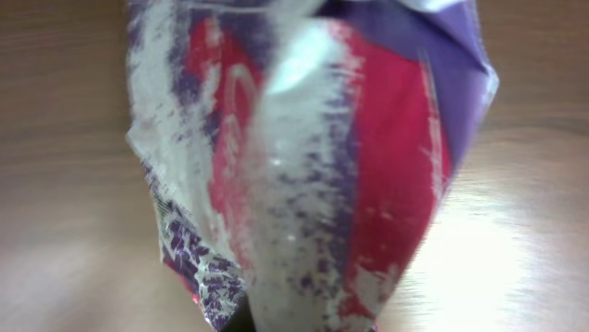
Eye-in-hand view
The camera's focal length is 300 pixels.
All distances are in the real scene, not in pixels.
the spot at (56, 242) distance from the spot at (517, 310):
15.9 inches
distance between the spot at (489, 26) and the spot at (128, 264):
13.1 inches
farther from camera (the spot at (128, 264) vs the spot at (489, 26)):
the spot at (128, 264)
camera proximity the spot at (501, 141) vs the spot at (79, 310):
the spot at (501, 141)
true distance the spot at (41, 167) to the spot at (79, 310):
5.6 inches
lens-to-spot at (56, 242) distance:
10.3 inches
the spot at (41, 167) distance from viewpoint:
9.5 inches
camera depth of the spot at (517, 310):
10.1 inches
